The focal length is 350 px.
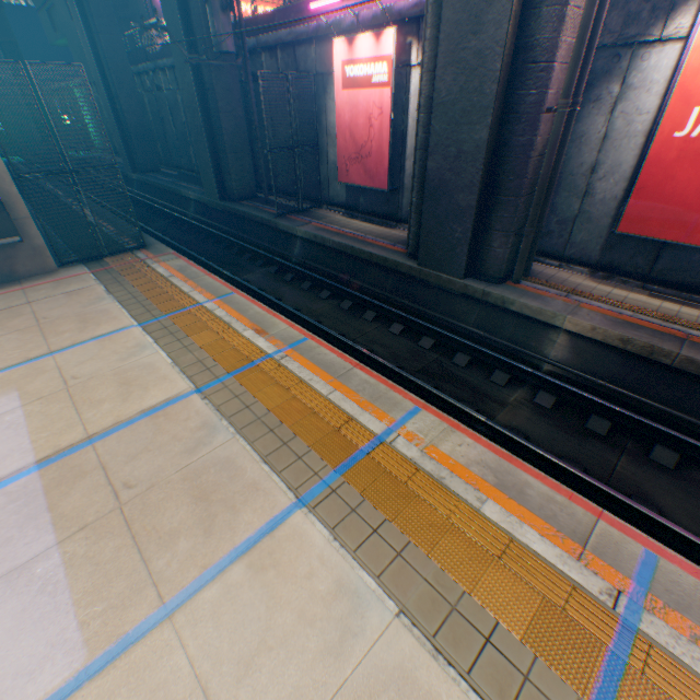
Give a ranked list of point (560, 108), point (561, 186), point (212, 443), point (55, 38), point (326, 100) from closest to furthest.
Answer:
point (212, 443)
point (560, 108)
point (561, 186)
point (326, 100)
point (55, 38)

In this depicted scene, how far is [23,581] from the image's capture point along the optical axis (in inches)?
139

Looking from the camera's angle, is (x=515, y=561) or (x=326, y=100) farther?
(x=326, y=100)

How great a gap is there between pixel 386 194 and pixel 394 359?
7.84 m

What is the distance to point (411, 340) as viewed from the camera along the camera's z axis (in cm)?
928

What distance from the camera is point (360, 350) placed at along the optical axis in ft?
27.4

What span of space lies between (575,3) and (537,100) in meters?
1.49

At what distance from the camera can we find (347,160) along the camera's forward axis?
522 inches

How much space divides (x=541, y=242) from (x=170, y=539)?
36.4ft

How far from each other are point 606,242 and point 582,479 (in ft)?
21.8

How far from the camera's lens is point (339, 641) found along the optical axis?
122 inches

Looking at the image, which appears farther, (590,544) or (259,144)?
(259,144)

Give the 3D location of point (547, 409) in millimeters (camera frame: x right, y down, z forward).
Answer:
(4021, 1214, 7129)

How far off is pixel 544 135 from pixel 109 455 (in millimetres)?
10082

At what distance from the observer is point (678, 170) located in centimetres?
709

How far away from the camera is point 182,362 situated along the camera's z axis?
21.6 feet

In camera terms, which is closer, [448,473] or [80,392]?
[448,473]

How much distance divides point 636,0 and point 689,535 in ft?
32.2

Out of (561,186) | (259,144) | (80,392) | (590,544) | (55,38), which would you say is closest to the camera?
(590,544)

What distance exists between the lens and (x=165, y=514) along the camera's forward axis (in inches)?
161

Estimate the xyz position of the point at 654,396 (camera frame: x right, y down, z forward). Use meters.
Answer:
(6.09, 0.93, 7.00)

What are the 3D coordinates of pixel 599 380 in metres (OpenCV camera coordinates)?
(5.31, 0.64, 7.43)

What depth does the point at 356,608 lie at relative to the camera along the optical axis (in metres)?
3.29
